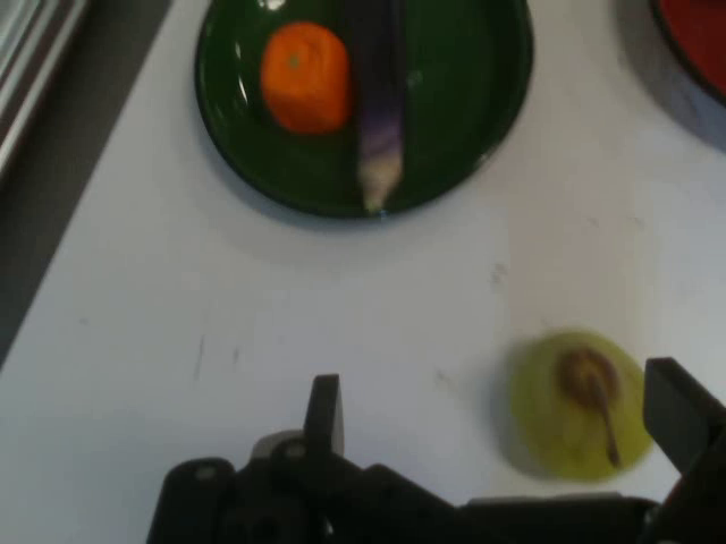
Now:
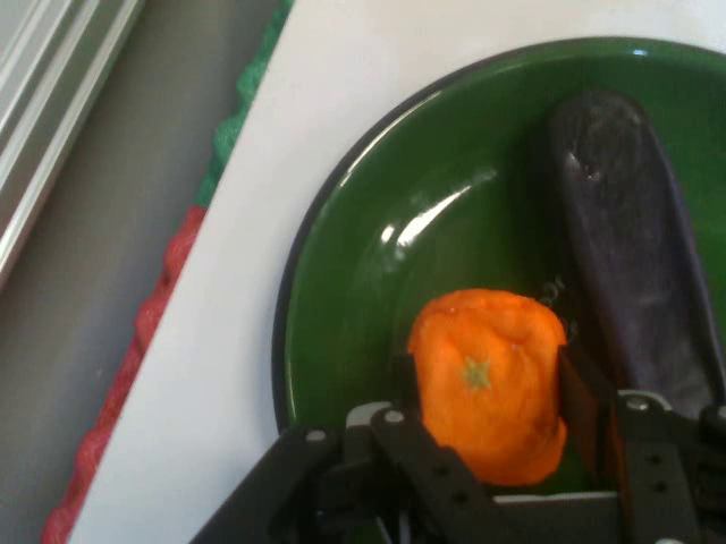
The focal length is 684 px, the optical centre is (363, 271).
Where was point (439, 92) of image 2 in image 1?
out of view
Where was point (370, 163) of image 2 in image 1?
out of view
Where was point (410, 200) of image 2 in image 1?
out of view
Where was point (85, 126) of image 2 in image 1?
out of view
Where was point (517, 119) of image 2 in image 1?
out of view
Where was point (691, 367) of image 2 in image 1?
[387, 64]
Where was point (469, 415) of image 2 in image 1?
[274, 71]
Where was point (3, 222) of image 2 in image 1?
[61, 24]
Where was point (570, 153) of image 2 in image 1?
out of view
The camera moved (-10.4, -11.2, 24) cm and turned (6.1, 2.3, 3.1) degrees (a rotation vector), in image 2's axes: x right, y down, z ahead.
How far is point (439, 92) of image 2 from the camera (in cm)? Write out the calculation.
Same point in image 1: out of view, so can't triangulate
Estimated depth ~ 24.6 cm
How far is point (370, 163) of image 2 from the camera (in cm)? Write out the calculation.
Same point in image 1: out of view, so can't triangulate
Estimated depth ~ 24.5 cm
